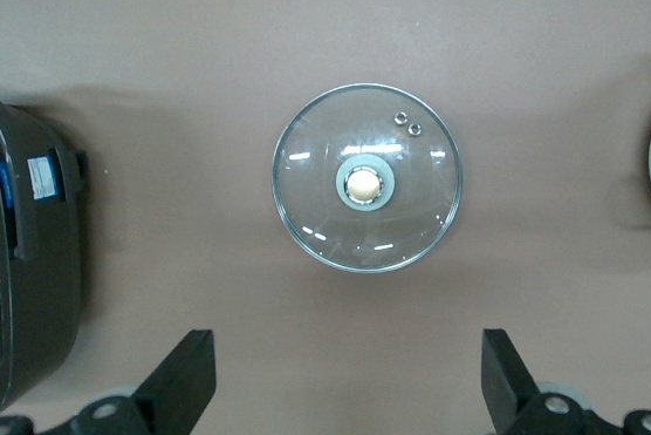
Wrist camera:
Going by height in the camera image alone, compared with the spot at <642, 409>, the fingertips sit higher.
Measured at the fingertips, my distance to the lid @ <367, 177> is 37cm.
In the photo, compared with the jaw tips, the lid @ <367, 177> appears higher.
